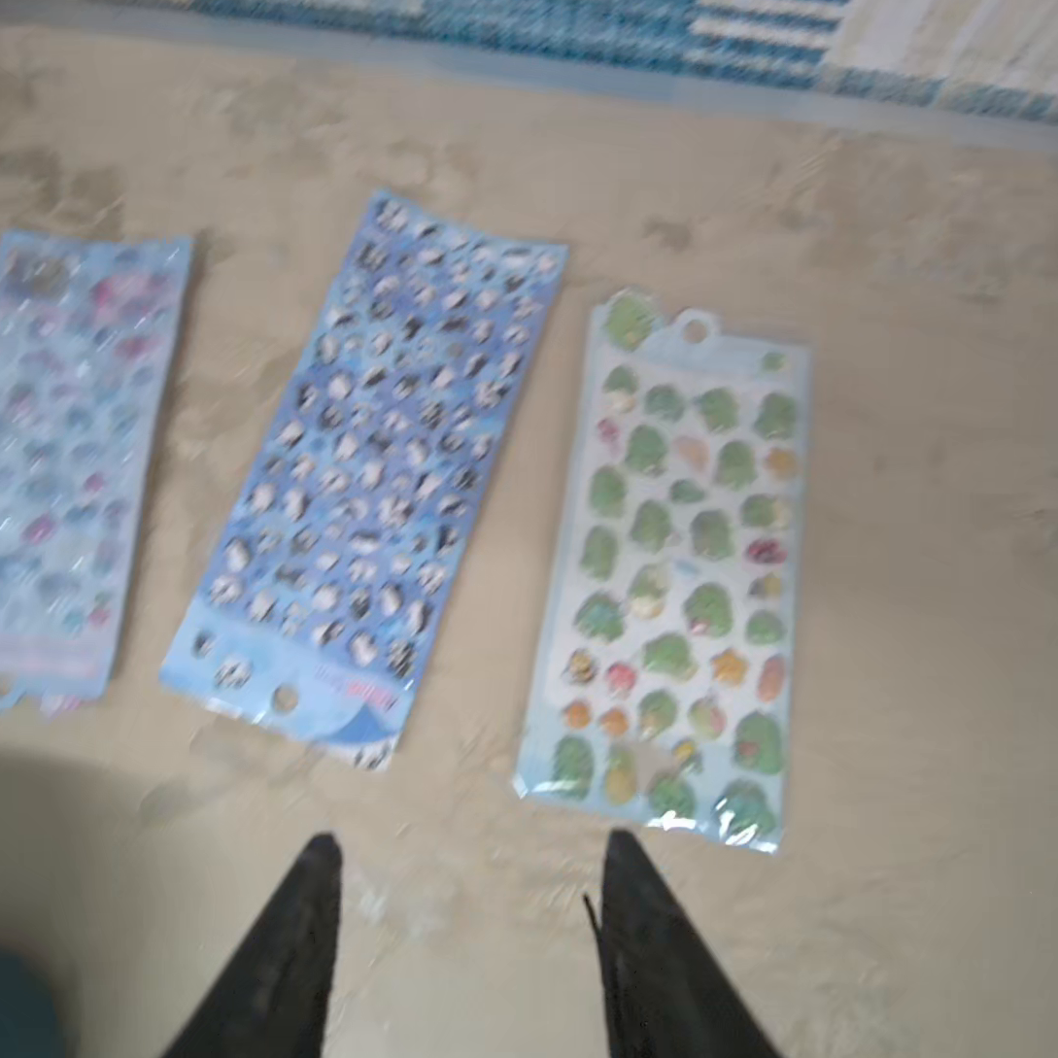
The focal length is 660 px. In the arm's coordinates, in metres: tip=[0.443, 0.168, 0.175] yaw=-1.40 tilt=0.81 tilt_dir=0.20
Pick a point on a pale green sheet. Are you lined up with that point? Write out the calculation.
Pale green sheet: at (674, 560)
Where the gripper would land, going straight down: (488, 810)
Error right in the image ~ 0.075 m
Error up in the image ~ 0.089 m
Image right, in the arm's axes = (cos(yaw), sin(yaw)) = (cos(-1.40), sin(-1.40)) = (0.170, -0.985)
Image up, in the arm's axes = (-sin(yaw), cos(yaw)) = (0.985, 0.170)
Move = error right * image right + error up * image up = 0.075 * (0.170, -0.985) + 0.089 * (0.985, 0.170) = (0.100, -0.059) m
New position = tip + move = (0.443, 0.168) + (0.100, -0.059) = (0.543, 0.109) m
Length of the move = sqrt(0.100**2 + (-0.059)**2) = 0.116 m
Lined up (within 0.02 m)? 0.116 >= 0.02, so no
